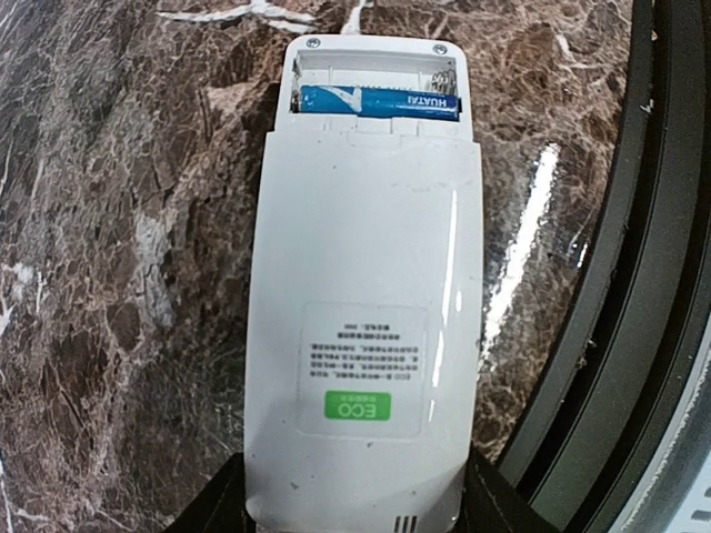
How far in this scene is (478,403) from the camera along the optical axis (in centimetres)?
10.1

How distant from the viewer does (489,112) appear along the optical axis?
4.09 inches

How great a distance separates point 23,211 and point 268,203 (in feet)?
0.433

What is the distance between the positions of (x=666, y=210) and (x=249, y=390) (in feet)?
0.451

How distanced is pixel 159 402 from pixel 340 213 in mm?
89

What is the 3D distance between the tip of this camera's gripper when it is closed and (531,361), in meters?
0.058

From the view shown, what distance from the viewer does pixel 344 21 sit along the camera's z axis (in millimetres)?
111

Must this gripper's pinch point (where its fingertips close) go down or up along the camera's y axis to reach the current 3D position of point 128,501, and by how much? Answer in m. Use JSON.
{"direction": "down", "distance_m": 0.038}

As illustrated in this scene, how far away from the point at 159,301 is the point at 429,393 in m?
0.088

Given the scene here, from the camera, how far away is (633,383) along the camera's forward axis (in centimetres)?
9.4

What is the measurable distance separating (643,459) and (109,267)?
19.9 centimetres

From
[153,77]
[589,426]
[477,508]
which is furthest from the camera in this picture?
[153,77]

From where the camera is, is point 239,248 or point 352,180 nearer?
point 352,180

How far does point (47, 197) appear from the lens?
0.123 metres

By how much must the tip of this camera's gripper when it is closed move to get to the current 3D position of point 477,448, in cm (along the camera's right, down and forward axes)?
(3.6, 0.0, 0.8)

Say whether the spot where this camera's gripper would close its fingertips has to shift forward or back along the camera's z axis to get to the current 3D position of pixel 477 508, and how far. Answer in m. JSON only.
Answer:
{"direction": "back", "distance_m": 0.021}

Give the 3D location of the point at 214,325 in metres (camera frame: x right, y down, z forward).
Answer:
(-0.040, 0.018, 0.111)

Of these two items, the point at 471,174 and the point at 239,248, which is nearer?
the point at 471,174

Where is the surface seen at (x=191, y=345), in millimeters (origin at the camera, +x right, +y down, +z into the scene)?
(-49, 25, 112)

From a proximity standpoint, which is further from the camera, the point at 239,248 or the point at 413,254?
the point at 239,248

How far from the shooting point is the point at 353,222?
0.273ft

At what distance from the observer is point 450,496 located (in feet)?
0.256

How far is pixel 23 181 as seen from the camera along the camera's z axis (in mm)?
126

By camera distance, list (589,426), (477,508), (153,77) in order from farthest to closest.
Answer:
(153,77) → (589,426) → (477,508)

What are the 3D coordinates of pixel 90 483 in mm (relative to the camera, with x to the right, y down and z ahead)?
(-106, 90, 116)

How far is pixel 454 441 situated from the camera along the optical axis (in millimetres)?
79
